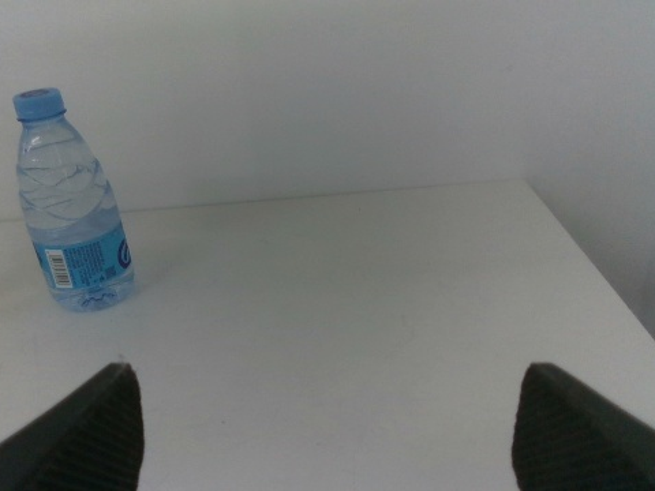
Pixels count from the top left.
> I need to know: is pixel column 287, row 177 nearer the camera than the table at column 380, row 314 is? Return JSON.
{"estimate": false}
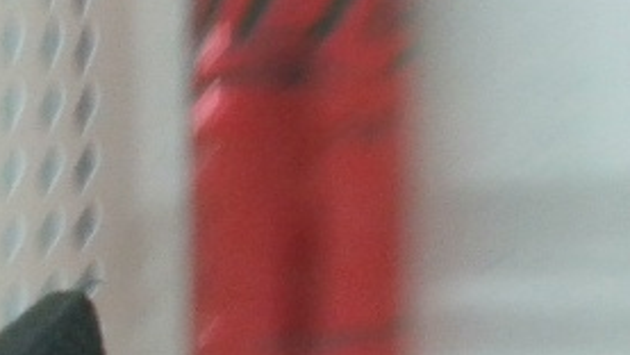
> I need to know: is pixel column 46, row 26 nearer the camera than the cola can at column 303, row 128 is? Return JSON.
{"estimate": false}
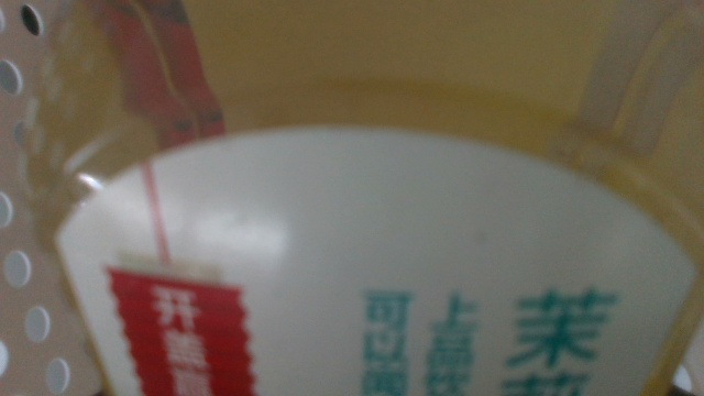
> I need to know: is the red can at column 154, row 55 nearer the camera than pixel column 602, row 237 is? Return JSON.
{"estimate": false}
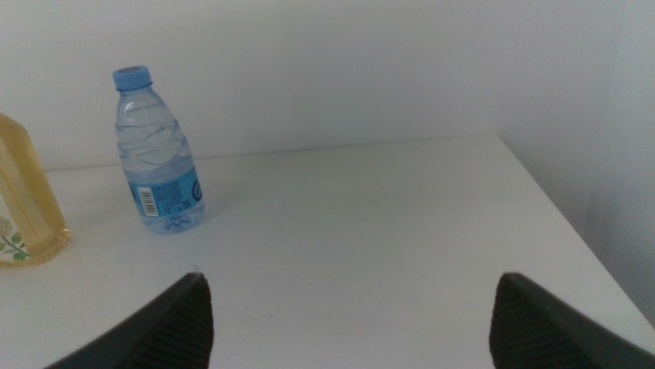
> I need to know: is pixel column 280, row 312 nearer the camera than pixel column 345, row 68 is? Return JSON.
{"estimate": true}
